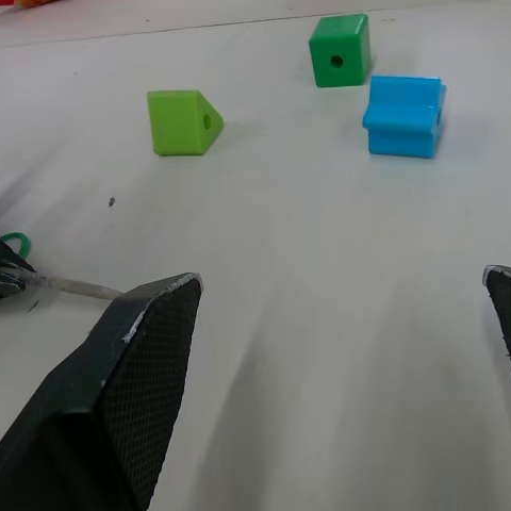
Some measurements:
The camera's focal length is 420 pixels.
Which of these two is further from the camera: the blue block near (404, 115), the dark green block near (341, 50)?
The dark green block.
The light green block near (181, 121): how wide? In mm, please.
39 mm.
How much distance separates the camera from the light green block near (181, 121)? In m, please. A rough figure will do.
0.22 m.
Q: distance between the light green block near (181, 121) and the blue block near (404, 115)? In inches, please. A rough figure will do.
5 in.
